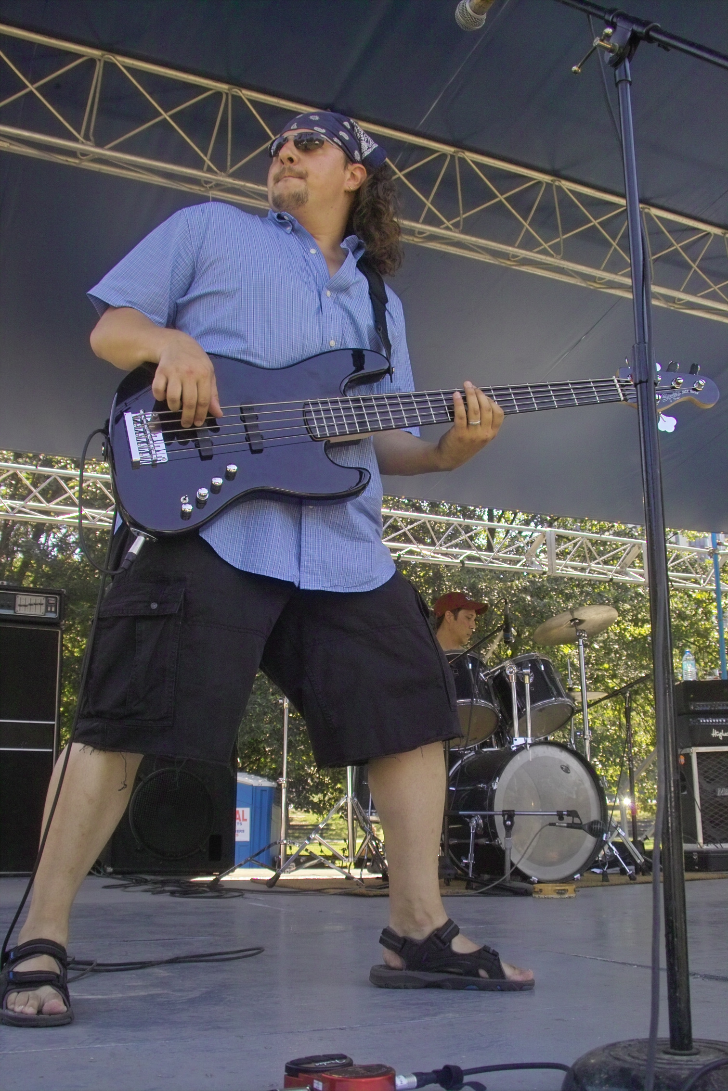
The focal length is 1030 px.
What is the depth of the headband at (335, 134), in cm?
213.8
